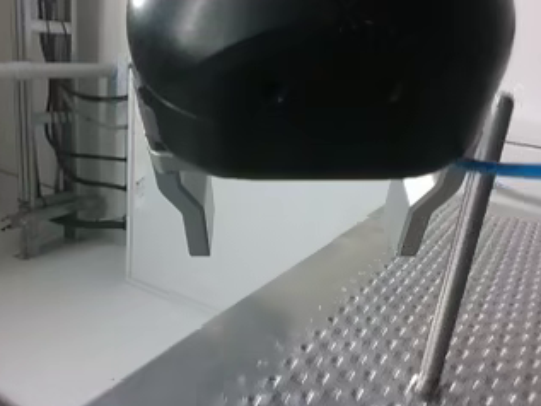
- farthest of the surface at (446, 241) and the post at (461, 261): surface at (446, 241)
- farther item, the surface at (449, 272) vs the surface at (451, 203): surface at (451, 203)
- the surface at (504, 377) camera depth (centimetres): 30.6
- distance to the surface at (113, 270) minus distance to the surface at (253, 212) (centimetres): 37.4
